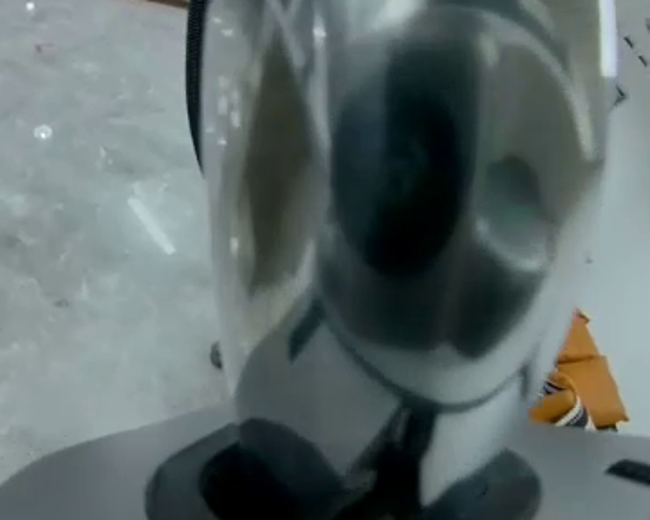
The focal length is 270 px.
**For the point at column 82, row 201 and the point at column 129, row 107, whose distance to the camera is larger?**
The point at column 129, row 107.

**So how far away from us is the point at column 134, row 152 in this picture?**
0.937 m.

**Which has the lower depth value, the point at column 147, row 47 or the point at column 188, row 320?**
The point at column 188, row 320.

